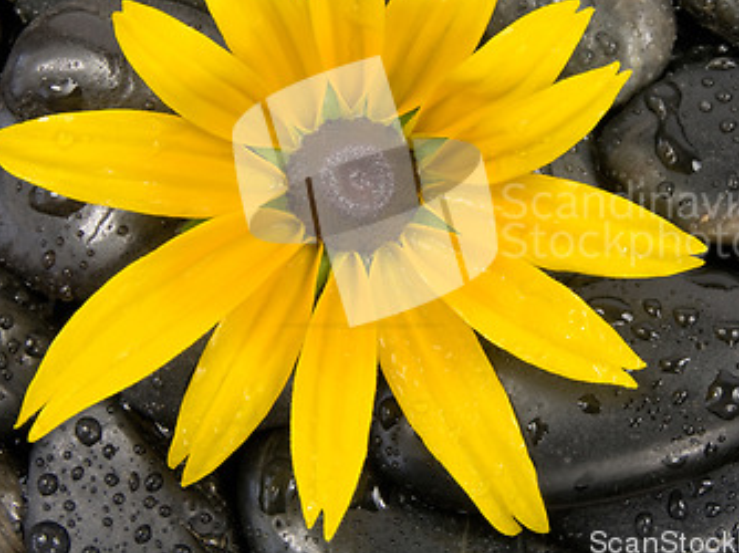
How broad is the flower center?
1.7cm

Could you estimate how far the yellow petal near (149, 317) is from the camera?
19.0cm

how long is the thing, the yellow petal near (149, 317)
3.7cm

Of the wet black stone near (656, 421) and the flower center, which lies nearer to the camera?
the flower center

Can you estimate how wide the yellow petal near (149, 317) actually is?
1.2cm

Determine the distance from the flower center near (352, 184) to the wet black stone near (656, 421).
6.4cm

